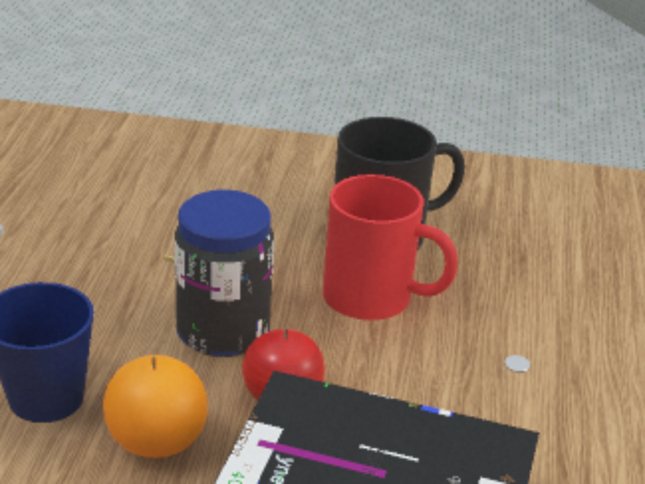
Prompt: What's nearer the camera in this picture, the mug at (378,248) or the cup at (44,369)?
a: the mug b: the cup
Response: b

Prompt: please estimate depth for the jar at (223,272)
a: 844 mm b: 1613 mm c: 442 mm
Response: a

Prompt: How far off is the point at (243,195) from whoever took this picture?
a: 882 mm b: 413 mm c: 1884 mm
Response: a

